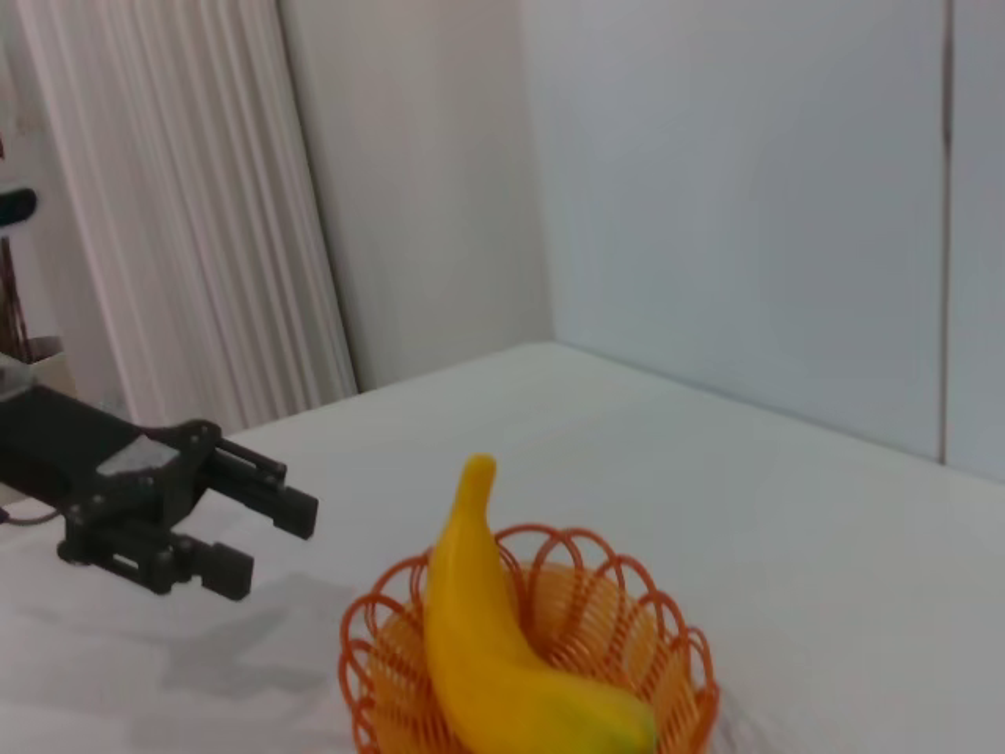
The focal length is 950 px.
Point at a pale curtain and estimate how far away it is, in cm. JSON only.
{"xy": [190, 206], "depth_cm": 121.9}
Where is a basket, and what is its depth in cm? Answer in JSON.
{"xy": [676, 662], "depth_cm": 33.2}
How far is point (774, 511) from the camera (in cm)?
48.4
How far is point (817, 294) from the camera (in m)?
0.55
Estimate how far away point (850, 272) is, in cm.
52.3
